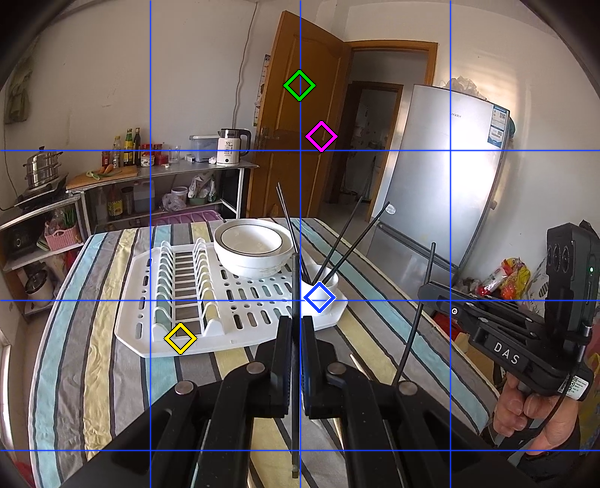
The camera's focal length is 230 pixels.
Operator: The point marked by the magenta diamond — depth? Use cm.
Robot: 171.9 centimeters.
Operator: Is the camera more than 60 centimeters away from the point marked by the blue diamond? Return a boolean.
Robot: False
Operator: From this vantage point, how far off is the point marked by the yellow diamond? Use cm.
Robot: 28.5 centimeters.
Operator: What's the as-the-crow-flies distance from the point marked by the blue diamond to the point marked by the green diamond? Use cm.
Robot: 164.4 centimeters.
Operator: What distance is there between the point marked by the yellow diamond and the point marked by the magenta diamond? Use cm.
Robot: 188.5 centimeters.
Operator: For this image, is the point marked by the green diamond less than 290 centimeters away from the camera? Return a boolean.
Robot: True
